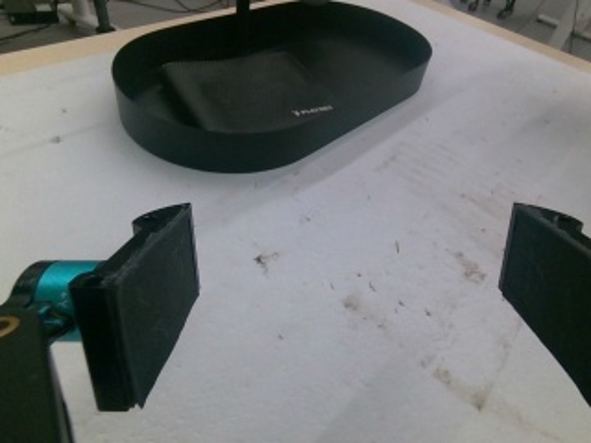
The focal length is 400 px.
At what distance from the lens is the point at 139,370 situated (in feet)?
0.251

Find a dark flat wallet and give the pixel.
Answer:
(246, 87)

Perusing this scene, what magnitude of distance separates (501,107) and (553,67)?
0.168 meters

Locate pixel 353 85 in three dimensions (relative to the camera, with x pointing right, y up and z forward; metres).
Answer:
(0.052, 0.121, 0.355)

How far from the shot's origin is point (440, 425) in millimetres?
159

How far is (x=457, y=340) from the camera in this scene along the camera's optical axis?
0.614 ft

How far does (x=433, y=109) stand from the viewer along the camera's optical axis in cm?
34.6

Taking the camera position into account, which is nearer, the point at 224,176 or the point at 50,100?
the point at 224,176

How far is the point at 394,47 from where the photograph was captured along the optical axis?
0.403 metres

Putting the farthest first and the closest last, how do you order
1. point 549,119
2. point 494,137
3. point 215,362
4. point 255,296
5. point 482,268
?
point 549,119 > point 494,137 > point 482,268 > point 255,296 > point 215,362

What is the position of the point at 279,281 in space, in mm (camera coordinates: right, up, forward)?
(-8, -30, 199)

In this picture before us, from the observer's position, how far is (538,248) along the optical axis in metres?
0.088

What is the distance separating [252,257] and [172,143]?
0.088 m

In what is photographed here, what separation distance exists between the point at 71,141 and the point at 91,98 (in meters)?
0.053

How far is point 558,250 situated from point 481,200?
0.198 metres

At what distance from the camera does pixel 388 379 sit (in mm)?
170

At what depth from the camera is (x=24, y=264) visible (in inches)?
7.44

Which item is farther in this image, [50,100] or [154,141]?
[50,100]
